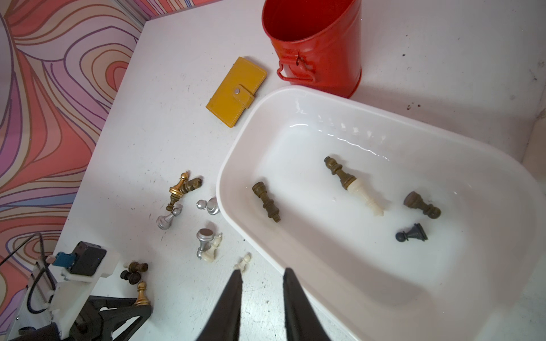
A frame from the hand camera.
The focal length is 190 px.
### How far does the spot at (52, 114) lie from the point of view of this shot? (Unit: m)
0.501 metres

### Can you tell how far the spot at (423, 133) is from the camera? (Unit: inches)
6.3 inches

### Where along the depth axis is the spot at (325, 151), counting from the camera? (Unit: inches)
9.9 inches

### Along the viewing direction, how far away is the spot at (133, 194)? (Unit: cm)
41.6 centimetres

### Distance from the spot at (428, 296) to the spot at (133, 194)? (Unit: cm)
50.2 centimetres

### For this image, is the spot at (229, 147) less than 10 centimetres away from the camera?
no

